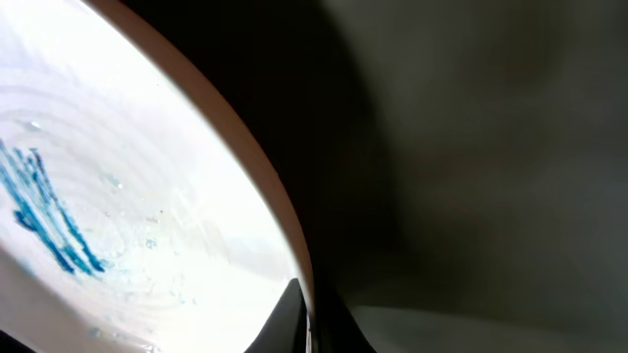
Operator: Could you figure out which of the spot at <286, 102> and the held plate @ <117, 196> is farther away?
[a] the spot at <286, 102> [b] the held plate @ <117, 196>
Robot: b
Operator: Depth reading at the spot at <112, 280>?
[a] 12.9 cm [b] 21.3 cm [c] 35.2 cm
Robot: a
Operator: Taking the spot at <587, 250> as the reference, how far behind it is the spot at <34, 316> in depth?
[a] 4.8 cm [b] 8.2 cm
Robot: b
